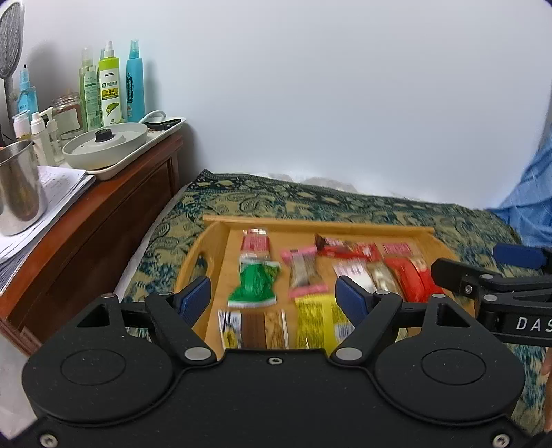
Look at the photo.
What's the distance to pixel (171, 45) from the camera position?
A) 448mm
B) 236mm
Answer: A
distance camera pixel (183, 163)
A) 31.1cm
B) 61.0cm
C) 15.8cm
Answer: B
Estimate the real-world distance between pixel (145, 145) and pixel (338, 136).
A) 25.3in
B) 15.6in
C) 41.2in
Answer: B
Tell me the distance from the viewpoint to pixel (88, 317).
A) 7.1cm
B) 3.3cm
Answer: A
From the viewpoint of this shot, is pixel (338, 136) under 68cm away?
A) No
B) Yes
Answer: B
